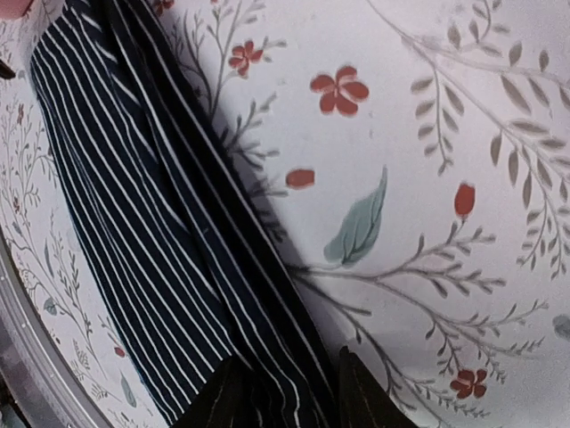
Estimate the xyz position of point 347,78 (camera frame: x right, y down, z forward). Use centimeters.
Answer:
(1.8, -4.0, 8.3)

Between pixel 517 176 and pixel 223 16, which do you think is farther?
pixel 223 16

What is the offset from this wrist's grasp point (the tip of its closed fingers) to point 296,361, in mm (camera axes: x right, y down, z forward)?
(2, -2, 2)

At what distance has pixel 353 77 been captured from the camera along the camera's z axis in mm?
82

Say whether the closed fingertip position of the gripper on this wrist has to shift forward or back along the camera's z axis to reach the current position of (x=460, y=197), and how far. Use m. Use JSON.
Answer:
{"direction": "back", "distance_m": 0.018}

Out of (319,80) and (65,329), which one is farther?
(65,329)

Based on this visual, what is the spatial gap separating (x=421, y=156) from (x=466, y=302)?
0.045 meters

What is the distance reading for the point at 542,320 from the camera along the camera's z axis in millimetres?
67

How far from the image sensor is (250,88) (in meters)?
0.095

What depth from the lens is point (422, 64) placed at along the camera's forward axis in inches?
2.91

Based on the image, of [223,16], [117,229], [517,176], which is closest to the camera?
[517,176]

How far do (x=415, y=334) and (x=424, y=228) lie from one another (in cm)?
3.4

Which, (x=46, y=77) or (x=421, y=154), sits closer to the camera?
(x=421, y=154)

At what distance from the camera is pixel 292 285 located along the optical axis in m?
0.095

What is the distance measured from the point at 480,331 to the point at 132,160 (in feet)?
0.459

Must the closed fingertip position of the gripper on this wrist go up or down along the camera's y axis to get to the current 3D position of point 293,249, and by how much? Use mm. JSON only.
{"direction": "up", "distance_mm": 41}

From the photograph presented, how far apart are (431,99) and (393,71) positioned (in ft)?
0.044

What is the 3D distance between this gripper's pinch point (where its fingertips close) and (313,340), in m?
0.013

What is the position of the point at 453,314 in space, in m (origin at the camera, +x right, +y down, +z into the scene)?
(0.051, 0.031, 0.079)

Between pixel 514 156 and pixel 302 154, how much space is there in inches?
2.49

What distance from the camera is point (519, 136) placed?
0.066m

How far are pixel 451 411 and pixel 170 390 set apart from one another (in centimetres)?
12.9

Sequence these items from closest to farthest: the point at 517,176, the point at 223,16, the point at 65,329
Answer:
the point at 517,176, the point at 223,16, the point at 65,329

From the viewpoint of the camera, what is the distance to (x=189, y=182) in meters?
0.100

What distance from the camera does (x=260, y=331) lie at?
9.7 centimetres

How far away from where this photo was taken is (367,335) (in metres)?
0.090

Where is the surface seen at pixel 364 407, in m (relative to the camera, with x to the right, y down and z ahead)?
(0.019, 0.047, 0.061)
